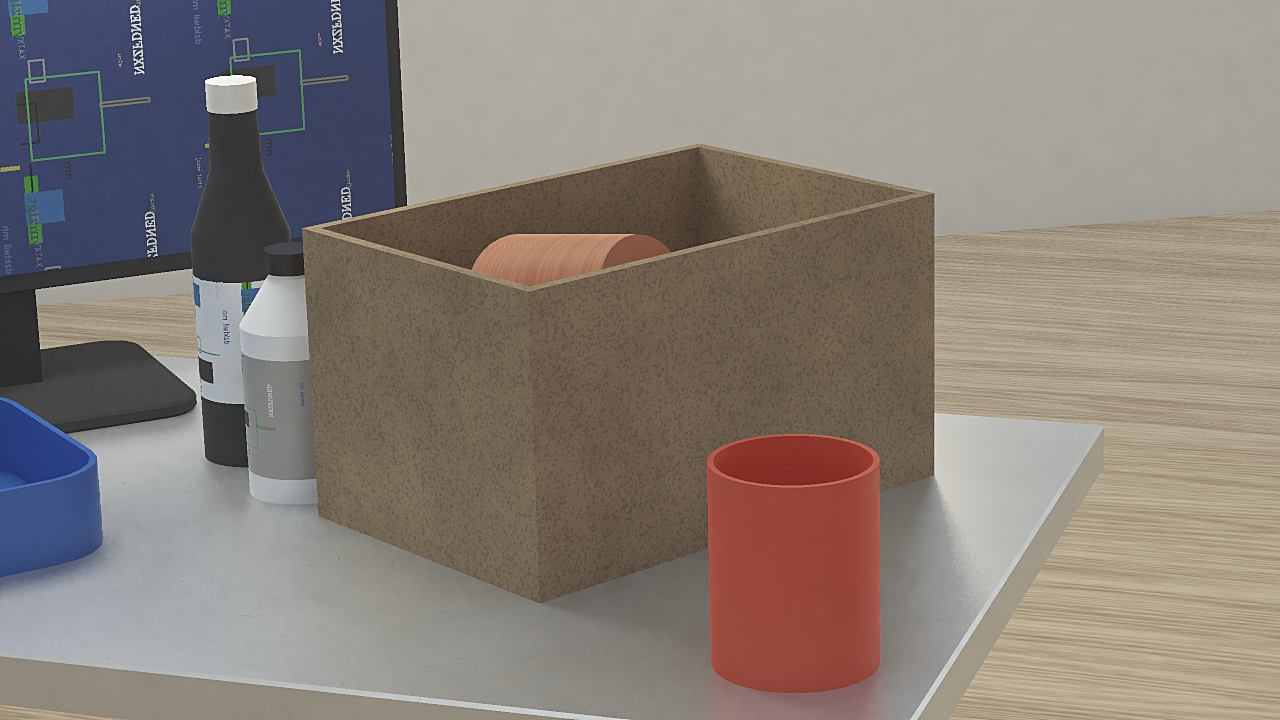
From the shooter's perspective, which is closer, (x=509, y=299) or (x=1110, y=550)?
(x=509, y=299)

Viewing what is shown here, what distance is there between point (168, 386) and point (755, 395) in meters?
0.472

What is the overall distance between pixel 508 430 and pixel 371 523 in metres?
0.152

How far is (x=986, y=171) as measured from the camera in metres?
4.901

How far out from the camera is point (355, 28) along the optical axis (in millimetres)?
2037

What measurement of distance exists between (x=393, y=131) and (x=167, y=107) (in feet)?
0.518

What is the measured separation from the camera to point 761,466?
1.548m

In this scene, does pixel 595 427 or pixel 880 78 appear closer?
pixel 595 427

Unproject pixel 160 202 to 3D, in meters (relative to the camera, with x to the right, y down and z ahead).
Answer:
(-0.312, -0.103, 2.009)

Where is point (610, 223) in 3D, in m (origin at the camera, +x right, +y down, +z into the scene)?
(-0.018, -0.083, 1.865)

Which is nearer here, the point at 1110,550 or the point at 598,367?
the point at 598,367

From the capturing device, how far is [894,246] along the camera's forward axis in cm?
175.2

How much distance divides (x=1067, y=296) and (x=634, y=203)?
8.988ft

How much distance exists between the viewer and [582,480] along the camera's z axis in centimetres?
162.8

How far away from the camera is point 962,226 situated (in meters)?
4.918

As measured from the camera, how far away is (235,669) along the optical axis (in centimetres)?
154.6

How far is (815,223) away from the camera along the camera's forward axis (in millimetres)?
1706
